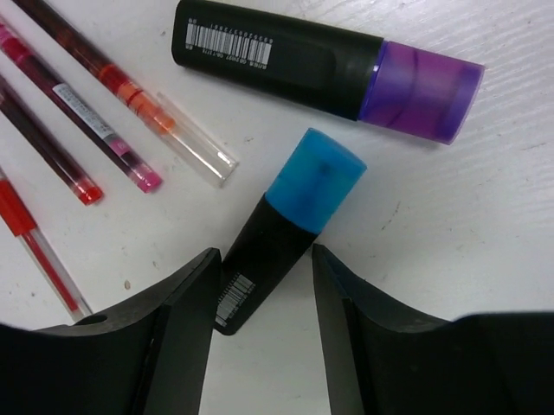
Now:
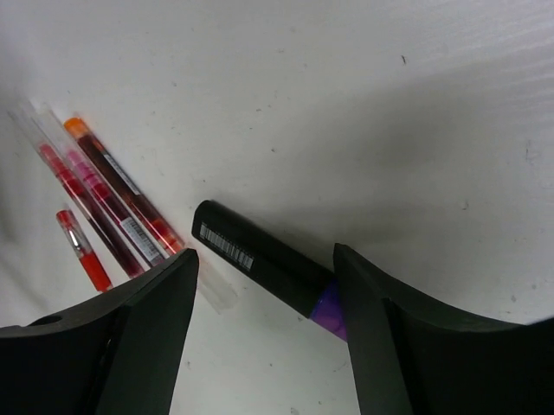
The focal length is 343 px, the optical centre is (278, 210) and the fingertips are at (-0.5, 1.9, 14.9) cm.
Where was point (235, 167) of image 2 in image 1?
out of view
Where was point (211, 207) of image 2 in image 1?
[195, 3]
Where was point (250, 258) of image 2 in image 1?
[267, 45]
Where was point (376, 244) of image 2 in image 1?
out of view
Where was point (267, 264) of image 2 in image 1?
[294, 38]
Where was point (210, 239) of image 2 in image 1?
[203, 44]
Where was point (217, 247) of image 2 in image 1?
[214, 53]
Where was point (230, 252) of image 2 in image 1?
[235, 51]
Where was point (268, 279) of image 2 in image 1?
[297, 67]
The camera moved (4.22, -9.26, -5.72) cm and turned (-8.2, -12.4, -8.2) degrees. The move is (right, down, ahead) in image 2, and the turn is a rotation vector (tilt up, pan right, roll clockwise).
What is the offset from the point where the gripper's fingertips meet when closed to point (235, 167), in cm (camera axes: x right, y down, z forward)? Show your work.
Match in image 1: out of view, so can't triangulate
Estimated depth ~ 16.0 cm
Right of the camera = (x - centre x) * depth / focal length = (235 - 278) * 16.0 / 343 = -2.0 cm
Down from the camera = (y - centre y) * depth / focal length = (167 - 210) * 16.0 / 343 = -2.0 cm
From the fingertips = (right, down, depth) - fingertips = (-2.0, -2.0, 16.0) - (-0.5, 1.9, 14.9) = (-1.5, -3.9, 1.1) cm
If I closed now, would that point be between the fingertips? no
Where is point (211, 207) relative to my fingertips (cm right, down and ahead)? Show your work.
Match in image 1: (195, 3)
Lens distortion: small
With the camera's turn undone = (195, 3) rotated by (8.2, 12.4, 8.2) degrees = (302, -71)
Parallax in y = -71 - 207 = -278 px
Pixels from centre = -71 - 210 = -281 px
Depth = (focal length * move down - pixels from centre * move ahead) / parallax = (343 * (-9.26) - (-281) * (-5.72)) / (-278) = (-3176.18 - 1607.32) / (-278) = -4783.5 / (-278) = 17.2 cm
Right of the camera = (x - centre x) * depth / focal length = (211 - 278) * 17.2 / 343 = -3.4 cm
Down from the camera = (y - centre y) * depth / focal length = (207 - 210) * 17.2 / 343 = -0.2 cm
From the fingertips = (right, down, depth) - fingertips = (-3.4, -0.2, 17.2) - (-0.5, 1.9, 14.9) = (-2.9, -2.1, 2.3) cm
If I closed now, would that point be between the fingertips? no
